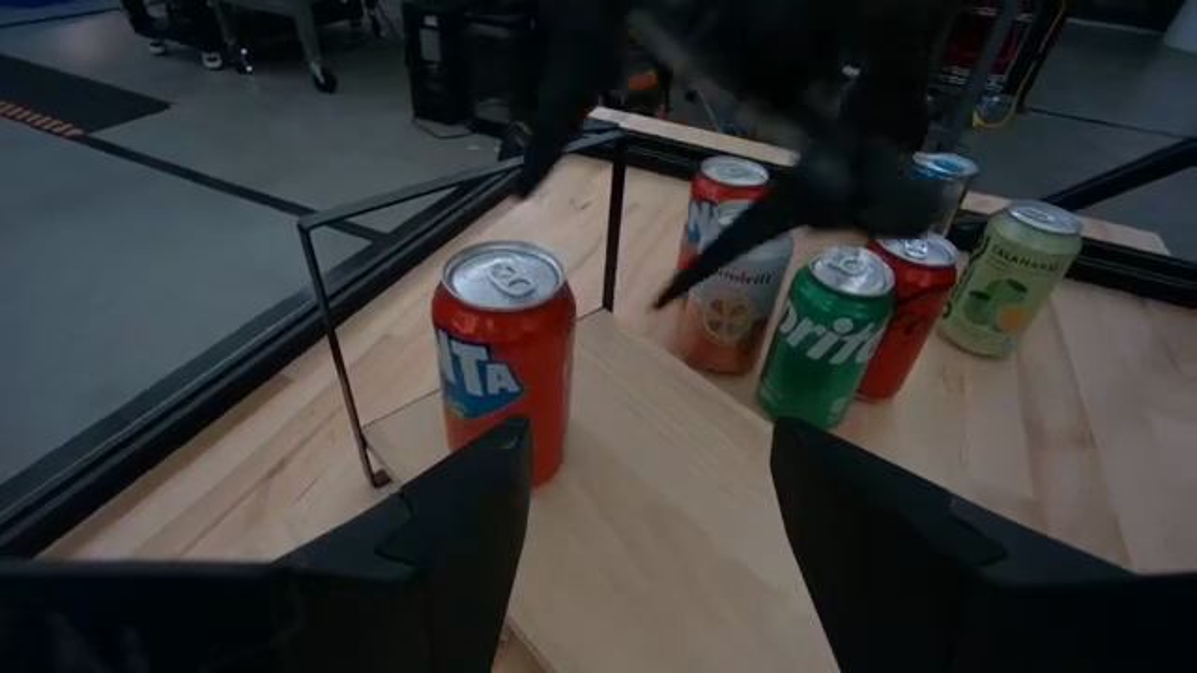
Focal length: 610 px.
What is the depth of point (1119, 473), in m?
0.43
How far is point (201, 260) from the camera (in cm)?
207.9
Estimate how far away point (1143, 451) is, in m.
0.45
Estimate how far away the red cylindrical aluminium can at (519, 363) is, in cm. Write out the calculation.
Physical size ≈ 6.1 cm
Edges: (438, 363), (571, 363)
Size in pixels = 571 - 438 = 133 px
Distance from the camera = focal length * physical size / size in pixels = 610 * 6.1 / 133 = 28.0 cm
